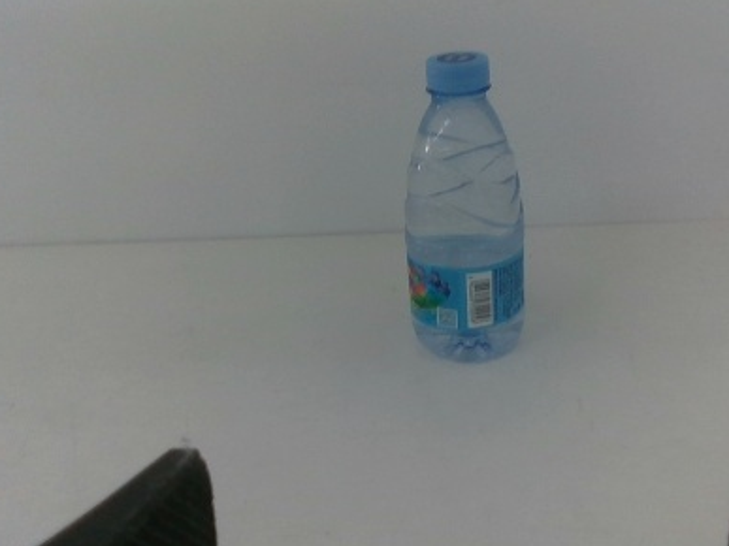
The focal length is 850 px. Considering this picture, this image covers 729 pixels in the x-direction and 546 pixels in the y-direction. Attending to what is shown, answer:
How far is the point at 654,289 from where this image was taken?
1.760ft

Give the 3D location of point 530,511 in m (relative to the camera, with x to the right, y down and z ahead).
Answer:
(0.072, 0.103, 0.364)

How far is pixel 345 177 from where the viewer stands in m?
0.636

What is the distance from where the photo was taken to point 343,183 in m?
0.638

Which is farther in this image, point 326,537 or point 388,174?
point 388,174

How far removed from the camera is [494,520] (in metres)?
0.362

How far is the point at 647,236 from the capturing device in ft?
1.991

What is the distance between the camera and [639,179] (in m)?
0.609

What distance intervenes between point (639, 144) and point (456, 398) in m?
0.262

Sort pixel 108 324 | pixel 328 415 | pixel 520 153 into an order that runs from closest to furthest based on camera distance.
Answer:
pixel 328 415
pixel 108 324
pixel 520 153

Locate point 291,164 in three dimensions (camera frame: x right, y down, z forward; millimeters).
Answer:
(-54, -80, 635)

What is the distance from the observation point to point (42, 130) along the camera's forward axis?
0.645 meters

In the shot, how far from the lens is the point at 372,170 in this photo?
0.631 meters

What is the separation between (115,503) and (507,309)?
1.233ft

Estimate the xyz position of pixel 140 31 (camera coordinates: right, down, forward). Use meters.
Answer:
(-0.152, -0.165, 0.600)

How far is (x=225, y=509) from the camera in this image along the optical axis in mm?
385

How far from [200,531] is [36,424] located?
38.1cm

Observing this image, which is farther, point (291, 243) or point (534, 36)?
point (291, 243)

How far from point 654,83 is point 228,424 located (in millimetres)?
363

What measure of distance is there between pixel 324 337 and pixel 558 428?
161 mm

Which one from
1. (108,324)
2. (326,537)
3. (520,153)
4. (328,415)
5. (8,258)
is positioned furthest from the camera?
(8,258)

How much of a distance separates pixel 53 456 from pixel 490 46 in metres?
0.369
